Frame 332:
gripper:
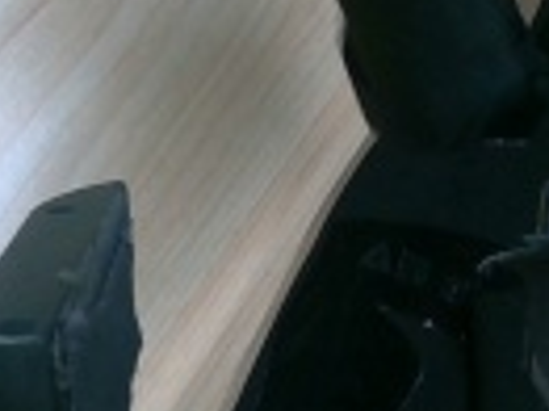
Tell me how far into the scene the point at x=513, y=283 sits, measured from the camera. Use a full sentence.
As far as I can tell, the point at x=513, y=283 is 18.4 cm from the camera.
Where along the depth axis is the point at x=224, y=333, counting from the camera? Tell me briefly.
The point at x=224, y=333 is at a depth of 18.8 cm.
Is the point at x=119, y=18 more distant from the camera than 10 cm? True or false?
True
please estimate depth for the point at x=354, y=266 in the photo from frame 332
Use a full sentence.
From where the picture was taken, the point at x=354, y=266 in the photo from frame 332 is about 18.6 cm away.
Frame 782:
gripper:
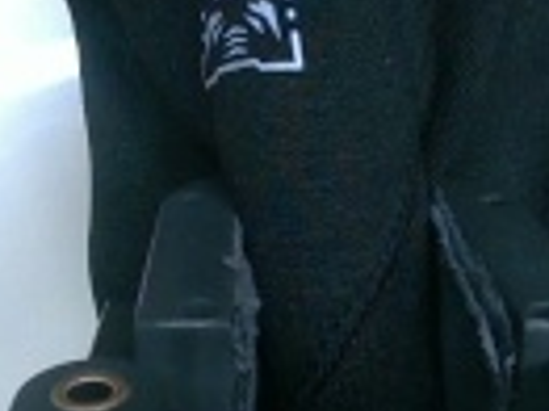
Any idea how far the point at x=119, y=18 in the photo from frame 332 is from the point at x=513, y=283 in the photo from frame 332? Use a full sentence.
Between the point at x=119, y=18 in the photo from frame 332 and the point at x=513, y=283 in the photo from frame 332, the distance is 11.1 cm.
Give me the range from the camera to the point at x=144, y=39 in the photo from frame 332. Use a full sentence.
The range from the camera to the point at x=144, y=39 in the photo from frame 332 is 22.0 cm.
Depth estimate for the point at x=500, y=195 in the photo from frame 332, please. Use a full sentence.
The distance from the camera to the point at x=500, y=195 in the photo from frame 332 comes out to 19.5 cm.
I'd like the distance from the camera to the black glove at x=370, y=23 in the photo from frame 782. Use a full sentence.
The estimated depth of the black glove at x=370, y=23 in the photo from frame 782 from the camera is 9.5 cm.
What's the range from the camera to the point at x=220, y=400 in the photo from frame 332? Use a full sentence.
Relative to the camera, the point at x=220, y=400 in the photo from frame 332 sits at a depth of 18.2 cm.
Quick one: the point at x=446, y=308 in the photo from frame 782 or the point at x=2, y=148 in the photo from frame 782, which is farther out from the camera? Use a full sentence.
From the camera's viewpoint, the farther of the point at x=2, y=148 in the photo from frame 782 and the point at x=446, y=308 in the photo from frame 782 is the point at x=2, y=148 in the photo from frame 782.
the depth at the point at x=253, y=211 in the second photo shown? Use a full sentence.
The point at x=253, y=211 in the second photo shown sits 9.4 cm from the camera.
